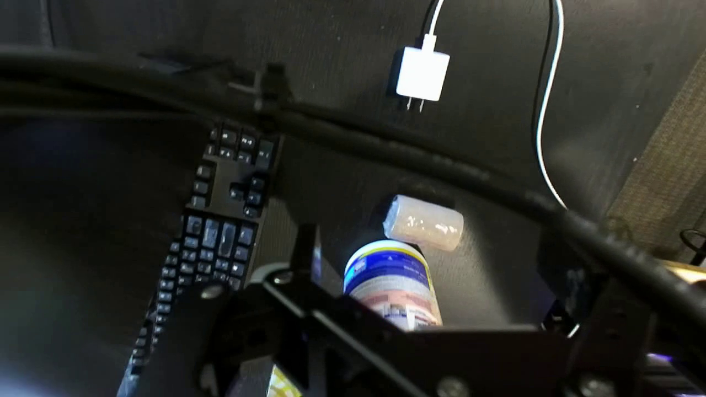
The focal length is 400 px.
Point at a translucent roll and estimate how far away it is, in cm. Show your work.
Pixel: (424, 222)
Edges: (387, 214), (462, 234)
Apparent size = √((462 - 387)² + (234 - 214)²) = 78 px
Actual size ≈ 8.4 cm
Distance from the camera = focal length × actual size / apparent size = 400 × 8.4 / 78 = 43.1 cm
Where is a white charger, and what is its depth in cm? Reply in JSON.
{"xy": [422, 73], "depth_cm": 39.2}
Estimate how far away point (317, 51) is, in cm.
39.5
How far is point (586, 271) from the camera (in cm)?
13.0
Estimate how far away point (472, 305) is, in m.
0.542
